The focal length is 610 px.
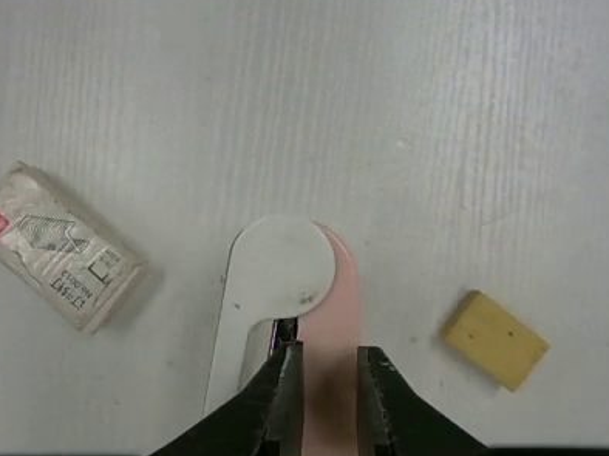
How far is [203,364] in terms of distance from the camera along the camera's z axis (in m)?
0.22

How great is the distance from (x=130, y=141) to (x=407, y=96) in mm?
101

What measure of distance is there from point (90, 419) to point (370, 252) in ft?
0.39

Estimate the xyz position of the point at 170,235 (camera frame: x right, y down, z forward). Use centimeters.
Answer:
(-4.8, 0.3, 22.2)

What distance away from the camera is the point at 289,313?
14.9cm

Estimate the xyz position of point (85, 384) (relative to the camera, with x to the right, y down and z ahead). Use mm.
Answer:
(-79, 57, 220)

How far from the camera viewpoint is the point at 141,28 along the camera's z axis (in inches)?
8.86

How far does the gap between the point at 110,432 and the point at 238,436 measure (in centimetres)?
15.2

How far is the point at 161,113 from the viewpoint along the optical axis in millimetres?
224

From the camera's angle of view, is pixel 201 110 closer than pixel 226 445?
No

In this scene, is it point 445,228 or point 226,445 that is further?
point 445,228

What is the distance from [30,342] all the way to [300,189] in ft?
0.37

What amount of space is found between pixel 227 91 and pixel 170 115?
0.02 meters

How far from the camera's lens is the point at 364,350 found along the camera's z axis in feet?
0.45

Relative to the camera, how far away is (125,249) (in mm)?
210

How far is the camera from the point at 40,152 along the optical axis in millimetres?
224

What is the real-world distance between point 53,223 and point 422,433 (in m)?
0.16

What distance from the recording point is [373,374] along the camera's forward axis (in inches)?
4.56

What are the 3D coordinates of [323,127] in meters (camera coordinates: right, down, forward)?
(0.007, -0.036, 0.223)

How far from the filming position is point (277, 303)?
0.15 meters
